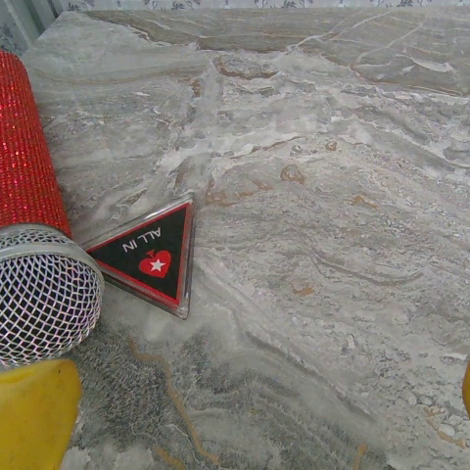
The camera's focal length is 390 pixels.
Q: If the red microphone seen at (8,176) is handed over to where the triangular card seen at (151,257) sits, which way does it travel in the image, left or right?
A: Right.
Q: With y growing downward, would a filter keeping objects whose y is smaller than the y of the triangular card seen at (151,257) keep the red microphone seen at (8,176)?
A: Yes.
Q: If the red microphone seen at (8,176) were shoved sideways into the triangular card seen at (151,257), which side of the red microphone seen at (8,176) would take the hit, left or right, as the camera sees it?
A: Right.
